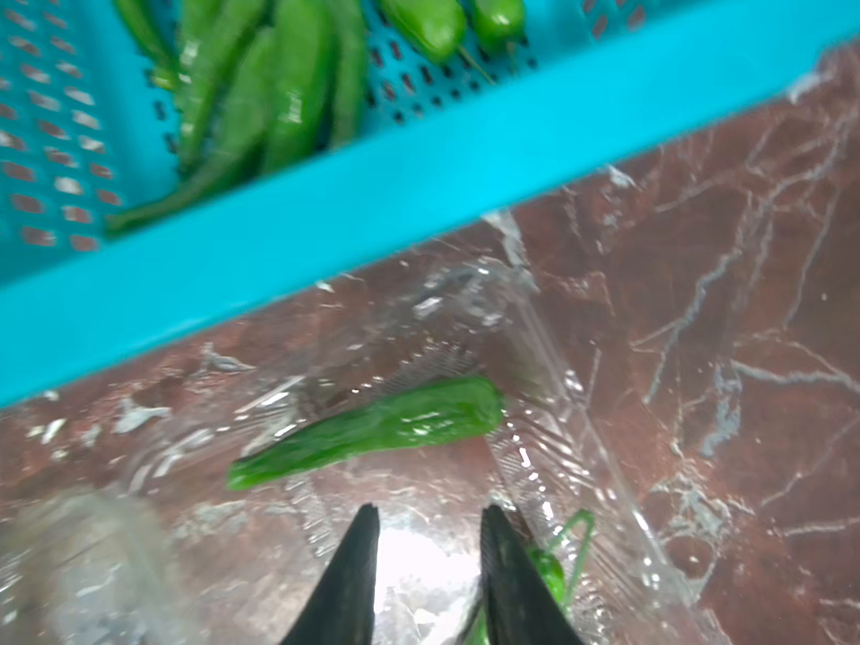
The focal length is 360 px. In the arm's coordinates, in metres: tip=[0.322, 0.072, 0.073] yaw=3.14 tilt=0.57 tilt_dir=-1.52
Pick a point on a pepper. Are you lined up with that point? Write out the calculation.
Pepper: at (449, 410)
Going straight down, the gripper lands at: (434, 459)
Error right in the picture ≈ 0.006 m
Error up in the picture ≈ 0.022 m
Picture right, in the arm's axes = (cos(yaw), sin(yaw)) = (cos(3.14), sin(3.14)) = (-1.000, 0.002)
Picture up, in the arm's axes = (-sin(yaw), cos(yaw)) = (-0.002, -1.000)
Move = error right × picture right + error up × picture up = 0.006 × (-1.000, 0.002) + 0.022 × (-0.002, -1.000) = (-0.006, -0.022) m
Goal = tip + move = (0.322, 0.072) + (-0.006, -0.022) = (0.316, 0.050) m
Length of the move = √((-0.006)² + (-0.022)²) = 0.023 m
Lined up (within 0.02 m)? 0.023 ≥ 0.02, so no
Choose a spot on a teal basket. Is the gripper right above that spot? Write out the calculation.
Teal basket: at (47, 115)
Going straight down, the gripper lands at: (434, 459)
Error right in the picture ≈ -0.143 m
Error up in the picture ≈ 0.122 m
Picture right, in the arm's axes = (cos(yaw), sin(yaw)) = (cos(3.14), sin(3.14)) = (-1.000, 0.002)
Picture up, in the arm's axes = (-sin(yaw), cos(yaw)) = (-0.002, -1.000)
Move = error right × picture right + error up × picture up = -0.143 × (-1.000, 0.002) + 0.122 × (-0.002, -1.000) = (0.143, -0.122) m
Goal = tip + move = (0.322, 0.072) + (0.143, -0.122) = (0.465, -0.050) m
Length of the move = √(0.143² + (-0.122)²) = 0.188 m
Lined up (within 0.02 m)? 0.188 ≥ 0.02, so no
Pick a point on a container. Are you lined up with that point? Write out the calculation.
Container: at (255, 540)
Going straight down, the gripper lands at: (434, 459)
Error right in the picture ≈ -0.077 m
Error up in the picture ≈ -0.034 m
Picture right, in the arm's axes = (cos(yaw), sin(yaw)) = (cos(3.14), sin(3.14)) = (-1.000, 0.002)
Picture up, in the arm's axes = (-sin(yaw), cos(yaw)) = (-0.002, -1.000)
Move = error right × picture right + error up × picture up = -0.077 × (-1.000, 0.002) + (-0.034) × (-0.002, -1.000) = (0.077, 0.034) m
Goal = tip + move = (0.322, 0.072) + (0.077, 0.034) = (0.399, 0.106) m
Length of the move = √(0.077² + 0.034²) = 0.084 m
Lined up (within 0.02 m)? 0.084 ≥ 0.02, so no
